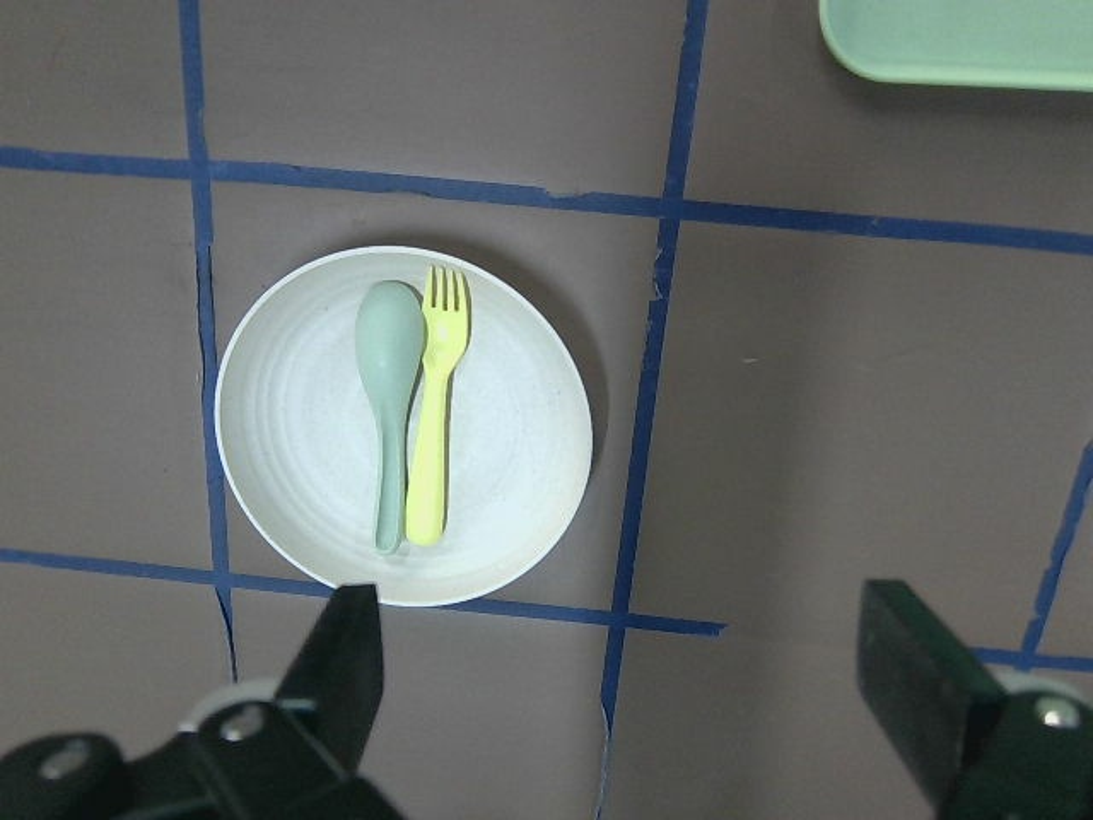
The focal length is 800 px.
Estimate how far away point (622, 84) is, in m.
0.384
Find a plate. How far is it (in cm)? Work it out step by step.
Location: (306, 460)
Endpoints: (221, 366), (587, 485)
Apparent span = √((587 − 221)² + (485 − 366)²) = 385 px
Real span ≈ 19.9 cm
Depth = focal length × real span ÷ apparent span = 800 × 19.9 ÷ 385 = 41.4 cm
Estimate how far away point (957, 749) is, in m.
0.108
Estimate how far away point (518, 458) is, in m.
0.446
